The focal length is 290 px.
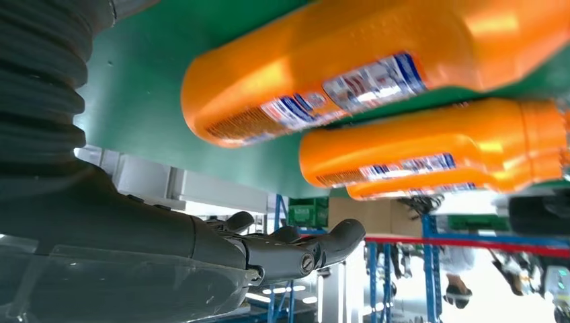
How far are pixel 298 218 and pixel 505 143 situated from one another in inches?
97.88

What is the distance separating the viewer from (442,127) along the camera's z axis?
0.918ft

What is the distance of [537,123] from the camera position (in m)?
0.249

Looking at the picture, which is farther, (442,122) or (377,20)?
(442,122)

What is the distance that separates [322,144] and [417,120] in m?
0.106

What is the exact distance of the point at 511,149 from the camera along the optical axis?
0.862 ft

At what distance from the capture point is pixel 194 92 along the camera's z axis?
236 mm

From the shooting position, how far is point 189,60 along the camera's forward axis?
26.4 cm

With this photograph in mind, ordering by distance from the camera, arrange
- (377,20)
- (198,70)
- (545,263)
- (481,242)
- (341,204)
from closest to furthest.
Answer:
1. (377,20)
2. (198,70)
3. (341,204)
4. (481,242)
5. (545,263)

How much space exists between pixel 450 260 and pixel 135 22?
105.60 inches

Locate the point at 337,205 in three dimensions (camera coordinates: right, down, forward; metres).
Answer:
(0.164, 0.123, 0.873)

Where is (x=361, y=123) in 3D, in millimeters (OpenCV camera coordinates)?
(91, -48, 339)

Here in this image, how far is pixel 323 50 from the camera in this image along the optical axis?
7.04 inches

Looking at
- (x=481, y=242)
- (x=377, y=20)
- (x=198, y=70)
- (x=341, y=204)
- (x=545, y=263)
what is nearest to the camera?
(x=377, y=20)

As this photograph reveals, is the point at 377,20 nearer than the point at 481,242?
Yes

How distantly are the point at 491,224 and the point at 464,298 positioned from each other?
0.772 m

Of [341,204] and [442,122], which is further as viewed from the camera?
[341,204]

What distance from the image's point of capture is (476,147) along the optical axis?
270 millimetres

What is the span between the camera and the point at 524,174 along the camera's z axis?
34.2 centimetres

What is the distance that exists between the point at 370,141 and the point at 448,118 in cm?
7.7

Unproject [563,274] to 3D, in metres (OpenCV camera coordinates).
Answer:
(2.545, 0.993, 2.613)

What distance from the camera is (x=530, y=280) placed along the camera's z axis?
276.0 cm

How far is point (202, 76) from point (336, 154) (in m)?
0.175
